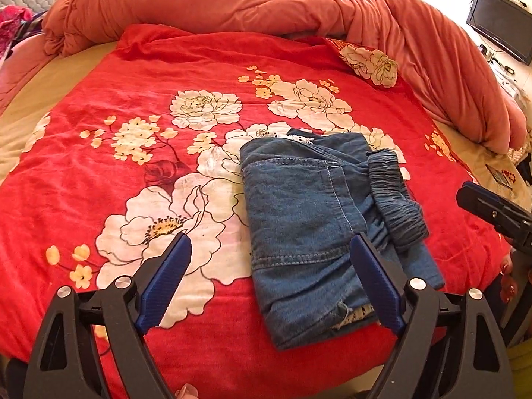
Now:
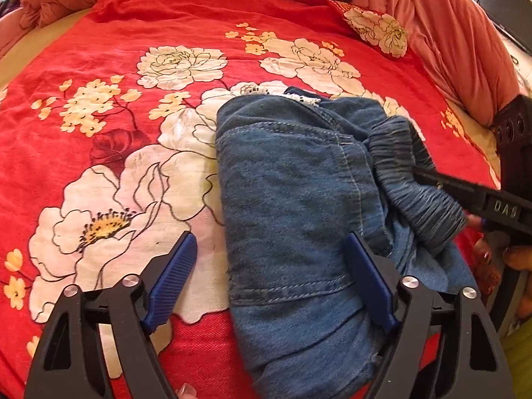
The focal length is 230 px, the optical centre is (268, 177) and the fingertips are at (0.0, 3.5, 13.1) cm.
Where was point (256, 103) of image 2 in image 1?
[268, 144]
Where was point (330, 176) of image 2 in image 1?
[319, 192]
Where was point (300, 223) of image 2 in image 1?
[297, 218]
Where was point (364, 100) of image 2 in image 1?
[349, 135]
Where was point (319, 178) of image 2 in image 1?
[311, 193]
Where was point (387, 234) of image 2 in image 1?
[363, 227]
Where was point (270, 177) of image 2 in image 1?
[277, 193]
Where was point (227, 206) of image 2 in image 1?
[250, 211]
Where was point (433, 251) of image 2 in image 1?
[399, 247]
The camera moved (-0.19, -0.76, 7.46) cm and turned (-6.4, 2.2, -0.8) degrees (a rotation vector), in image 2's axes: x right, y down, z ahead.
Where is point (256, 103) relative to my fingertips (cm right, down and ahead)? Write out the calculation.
Same point in image 1: (268, 144)
Lens distortion: too large to triangulate
Depth by eye ≈ 15.1 cm
Right of the camera ≈ -0.8 cm
Down from the camera ≈ -5.1 cm
From the fingertips = (right, down, depth) − fingertips = (-0.8, -5.1, 15.1) − (0.0, 3.5, 13.1) = (-0.8, -8.6, 2.0) cm
Would closing now pinch that exact spot? no
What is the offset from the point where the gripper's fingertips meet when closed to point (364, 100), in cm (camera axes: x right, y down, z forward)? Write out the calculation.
Same point in image 1: (349, 135)
Lens distortion: too large to triangulate
Depth by eye ≈ 21.4 cm
Right of the camera ≈ 9.8 cm
Down from the camera ≈ -7.9 cm
From the fingertips = (right, down, depth) − fingertips = (9.8, -7.9, 21.4) − (0.0, 3.5, 13.1) = (9.8, -11.4, 8.3) cm
Would closing now pinch that exact spot? no
